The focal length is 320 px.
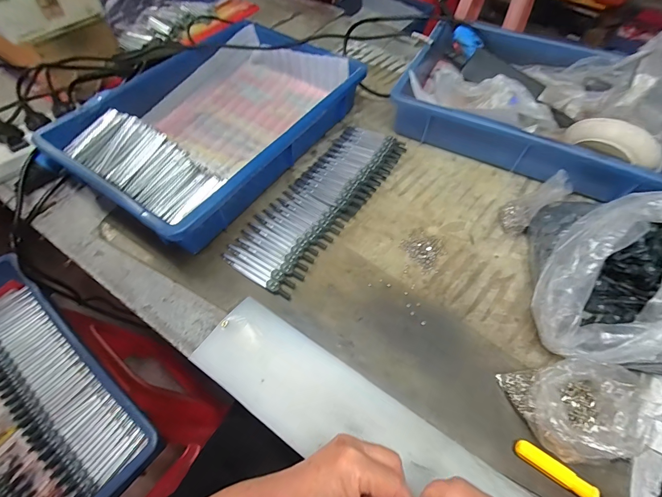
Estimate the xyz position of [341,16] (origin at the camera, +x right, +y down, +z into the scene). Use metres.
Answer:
(0.024, -0.537, 0.750)

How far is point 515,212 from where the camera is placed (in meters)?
0.453

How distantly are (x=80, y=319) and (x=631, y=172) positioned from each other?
925mm

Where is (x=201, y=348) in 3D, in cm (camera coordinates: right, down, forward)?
(-14.2, 11.0, 35.6)

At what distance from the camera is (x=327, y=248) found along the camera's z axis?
17.21 inches

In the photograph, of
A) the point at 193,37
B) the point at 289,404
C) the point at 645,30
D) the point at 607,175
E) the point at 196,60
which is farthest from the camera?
the point at 645,30

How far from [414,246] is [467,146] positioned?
20.3 cm

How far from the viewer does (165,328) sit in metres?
0.370

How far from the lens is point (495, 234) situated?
18.04 inches

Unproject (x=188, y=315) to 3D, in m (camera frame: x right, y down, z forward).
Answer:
(-0.169, 0.080, 0.383)

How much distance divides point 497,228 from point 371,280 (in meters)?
0.205

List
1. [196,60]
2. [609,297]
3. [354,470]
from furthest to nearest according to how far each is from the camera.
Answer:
[196,60] → [609,297] → [354,470]

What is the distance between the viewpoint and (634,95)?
0.432 meters

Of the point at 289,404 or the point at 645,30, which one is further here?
the point at 645,30

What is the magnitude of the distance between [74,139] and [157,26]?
362 millimetres

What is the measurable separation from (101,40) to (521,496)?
827mm

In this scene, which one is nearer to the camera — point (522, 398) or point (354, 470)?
point (354, 470)

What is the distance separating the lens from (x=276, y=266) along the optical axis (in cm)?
41.1

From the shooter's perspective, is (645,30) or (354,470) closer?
(354,470)

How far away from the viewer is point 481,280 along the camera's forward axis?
41.9 cm

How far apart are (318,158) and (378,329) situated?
11.45 inches

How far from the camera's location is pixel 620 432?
291 mm

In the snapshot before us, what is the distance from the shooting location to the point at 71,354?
0.496m
